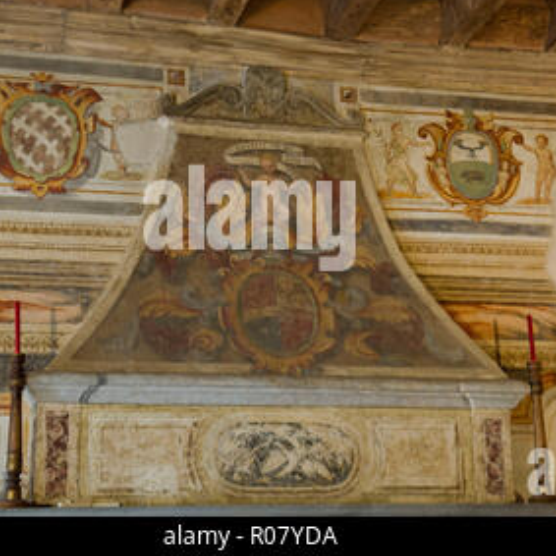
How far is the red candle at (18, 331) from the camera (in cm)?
434.8
